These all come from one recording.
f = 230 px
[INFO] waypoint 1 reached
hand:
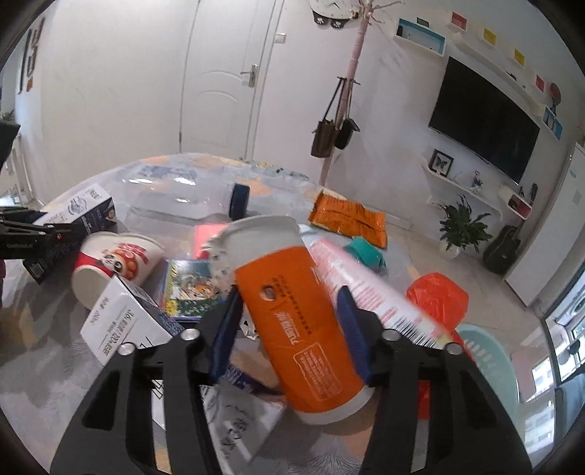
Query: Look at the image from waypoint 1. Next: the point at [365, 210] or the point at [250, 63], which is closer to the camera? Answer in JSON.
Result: {"result": "point at [365, 210]"}
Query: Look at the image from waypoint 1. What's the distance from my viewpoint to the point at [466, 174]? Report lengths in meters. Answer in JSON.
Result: {"result_m": 1.4}
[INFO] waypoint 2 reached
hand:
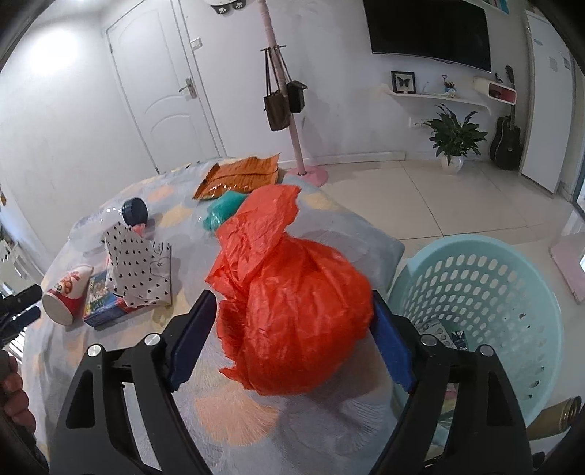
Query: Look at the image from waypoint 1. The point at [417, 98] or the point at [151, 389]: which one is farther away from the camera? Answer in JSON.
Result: {"result": "point at [417, 98]"}
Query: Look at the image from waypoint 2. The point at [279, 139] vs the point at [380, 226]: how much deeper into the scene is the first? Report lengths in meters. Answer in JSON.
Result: {"result_m": 0.5}
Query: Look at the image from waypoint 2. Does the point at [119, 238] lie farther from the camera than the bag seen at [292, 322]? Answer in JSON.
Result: {"result": true}
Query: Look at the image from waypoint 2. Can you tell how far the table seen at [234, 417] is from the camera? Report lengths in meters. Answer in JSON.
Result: {"result_m": 0.1}
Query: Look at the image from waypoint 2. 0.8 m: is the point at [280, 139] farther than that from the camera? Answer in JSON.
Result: {"result": true}
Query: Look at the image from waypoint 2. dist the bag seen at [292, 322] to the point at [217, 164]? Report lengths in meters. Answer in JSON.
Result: {"result_m": 0.3}
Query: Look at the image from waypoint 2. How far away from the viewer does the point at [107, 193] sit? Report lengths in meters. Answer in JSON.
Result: {"result_m": 1.4}
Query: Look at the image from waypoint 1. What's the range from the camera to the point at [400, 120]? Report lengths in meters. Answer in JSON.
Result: {"result_m": 1.3}
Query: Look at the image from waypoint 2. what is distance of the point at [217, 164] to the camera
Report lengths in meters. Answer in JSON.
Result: {"result_m": 0.3}
